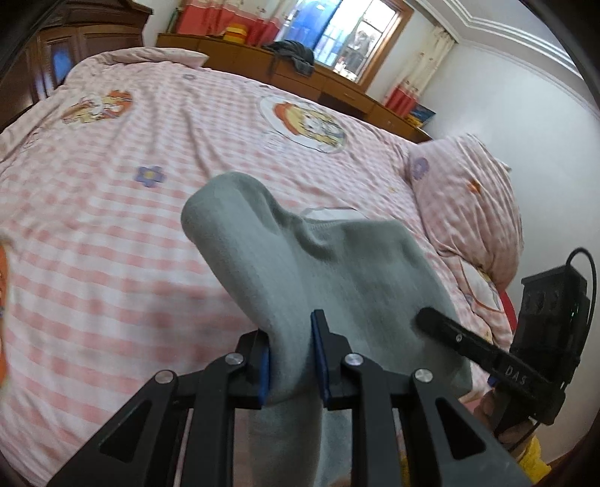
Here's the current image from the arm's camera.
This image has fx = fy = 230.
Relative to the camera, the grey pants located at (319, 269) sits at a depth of 17 cm.
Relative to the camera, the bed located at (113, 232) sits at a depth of 22 cm.
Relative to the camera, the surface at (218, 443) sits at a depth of 4 cm.
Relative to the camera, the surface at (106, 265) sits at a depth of 19 cm.
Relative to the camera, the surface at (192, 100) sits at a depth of 53 cm.
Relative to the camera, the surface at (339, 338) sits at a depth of 9 cm.
